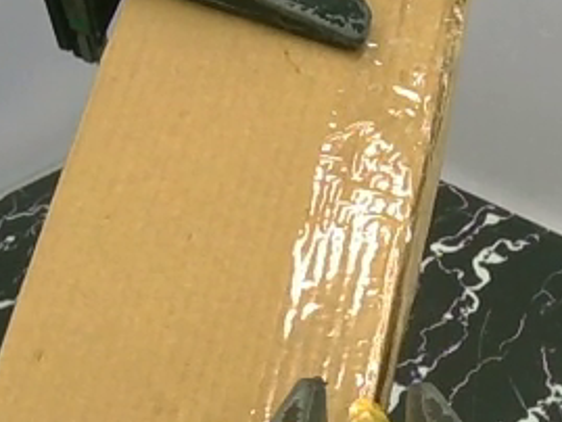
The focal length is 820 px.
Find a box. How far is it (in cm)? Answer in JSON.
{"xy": [230, 245], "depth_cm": 21.4}
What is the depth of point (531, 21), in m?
0.704
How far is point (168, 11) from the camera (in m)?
0.229
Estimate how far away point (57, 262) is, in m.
0.207
